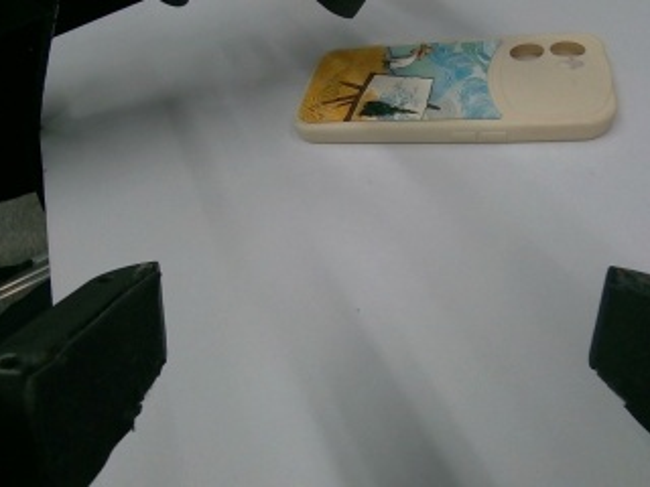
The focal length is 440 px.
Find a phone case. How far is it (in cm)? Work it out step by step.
Pixel: (521, 88)
Endpoints: (306, 97), (613, 85)
Span in pixels = √((613 − 306)² + (97 − 85)²) = 307 px
Real span ≈ 16.3 cm
Depth = focal length × real span / span in pixels = 440 × 16.3 / 307 = 23.4 cm
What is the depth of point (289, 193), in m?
0.24
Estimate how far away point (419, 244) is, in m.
0.20
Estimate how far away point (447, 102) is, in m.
0.24
